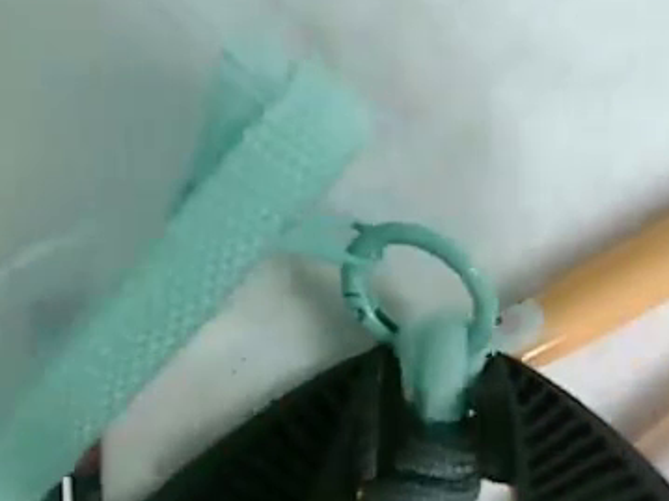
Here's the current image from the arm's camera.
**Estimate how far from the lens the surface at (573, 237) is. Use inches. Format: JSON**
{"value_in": 5.1}

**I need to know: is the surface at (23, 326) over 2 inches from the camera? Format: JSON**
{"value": true}

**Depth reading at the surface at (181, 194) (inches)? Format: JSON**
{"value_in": 5.0}

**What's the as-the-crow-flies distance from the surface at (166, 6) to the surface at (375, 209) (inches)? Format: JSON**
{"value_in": 1.6}

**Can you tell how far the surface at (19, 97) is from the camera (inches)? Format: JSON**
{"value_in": 4.8}

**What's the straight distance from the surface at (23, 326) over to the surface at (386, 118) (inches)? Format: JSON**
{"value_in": 2.5}

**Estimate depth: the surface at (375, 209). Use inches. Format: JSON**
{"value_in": 5.1}

